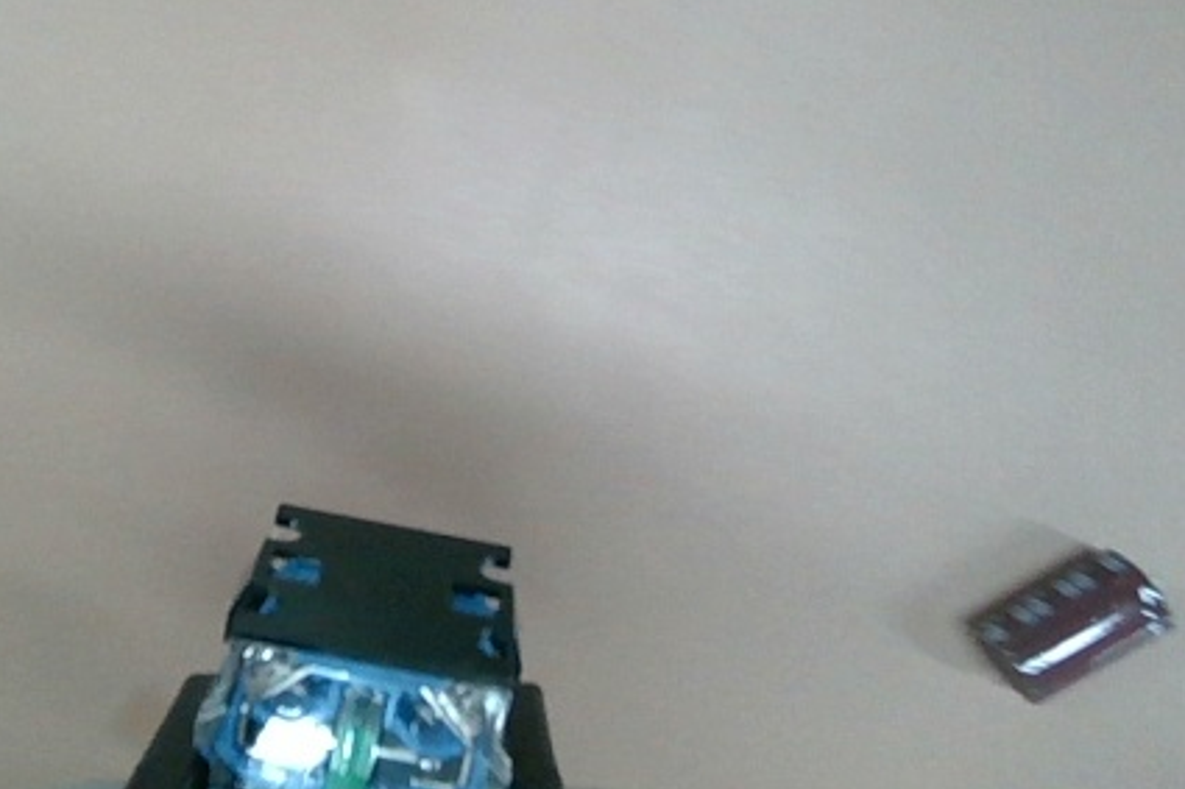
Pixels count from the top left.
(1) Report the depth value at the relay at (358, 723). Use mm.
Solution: 135 mm
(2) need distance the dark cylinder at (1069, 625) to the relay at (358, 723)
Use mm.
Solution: 301 mm
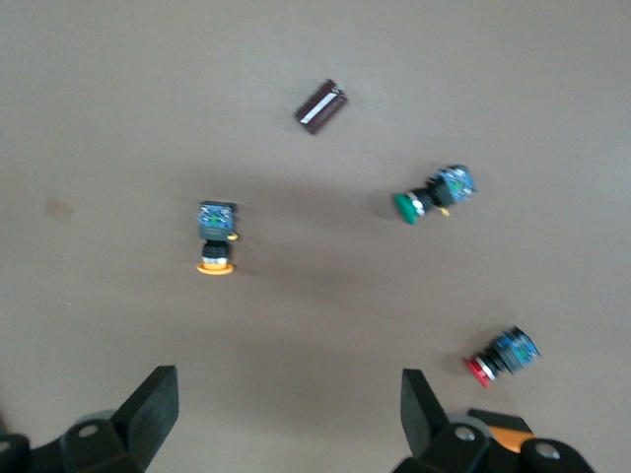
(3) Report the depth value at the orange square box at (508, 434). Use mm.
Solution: 472 mm
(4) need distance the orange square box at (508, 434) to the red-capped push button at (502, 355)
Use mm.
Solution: 108 mm
